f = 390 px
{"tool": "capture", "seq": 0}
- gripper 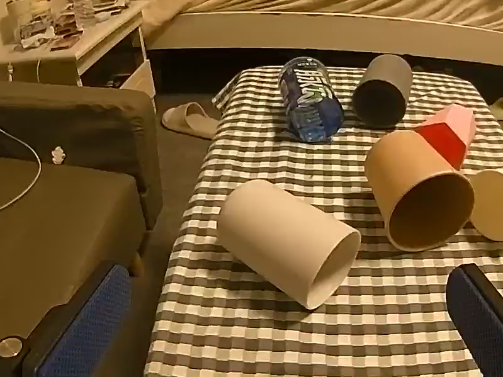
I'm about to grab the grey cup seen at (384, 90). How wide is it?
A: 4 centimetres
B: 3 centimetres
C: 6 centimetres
C: 6 centimetres
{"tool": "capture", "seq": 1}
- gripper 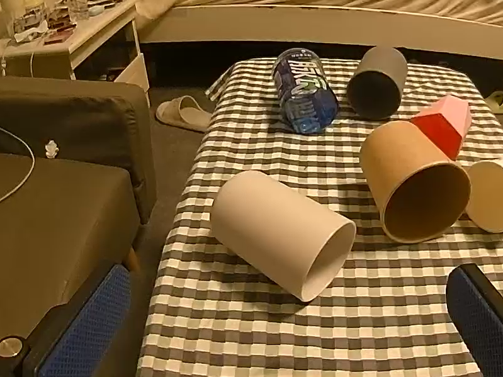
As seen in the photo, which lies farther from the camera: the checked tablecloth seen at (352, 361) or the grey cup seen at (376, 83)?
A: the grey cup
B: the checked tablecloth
A: the grey cup
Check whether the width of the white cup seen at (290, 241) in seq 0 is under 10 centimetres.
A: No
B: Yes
B: Yes
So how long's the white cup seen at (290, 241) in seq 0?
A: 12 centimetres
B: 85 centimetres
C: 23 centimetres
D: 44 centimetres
A: 12 centimetres
